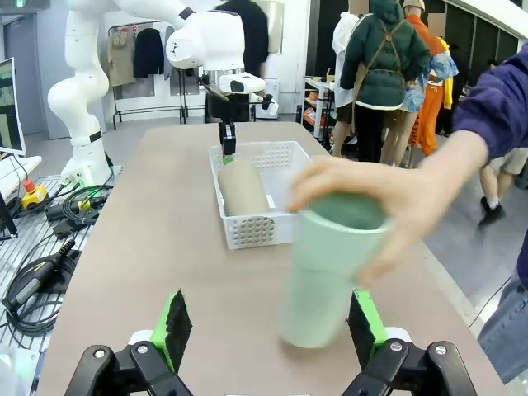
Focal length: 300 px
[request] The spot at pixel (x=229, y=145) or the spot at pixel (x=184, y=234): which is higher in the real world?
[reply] spot at pixel (x=229, y=145)
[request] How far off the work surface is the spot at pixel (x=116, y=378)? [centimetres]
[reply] 22.8
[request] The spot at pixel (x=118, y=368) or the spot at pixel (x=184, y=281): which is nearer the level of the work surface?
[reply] spot at pixel (x=184, y=281)
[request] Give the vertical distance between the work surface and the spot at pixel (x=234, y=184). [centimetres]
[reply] 7.9
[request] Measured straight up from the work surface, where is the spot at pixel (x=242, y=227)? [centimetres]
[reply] 5.2
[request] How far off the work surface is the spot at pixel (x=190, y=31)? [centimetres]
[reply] 34.0
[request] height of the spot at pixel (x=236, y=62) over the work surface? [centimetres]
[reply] 27.4
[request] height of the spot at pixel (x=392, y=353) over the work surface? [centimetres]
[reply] 23.9
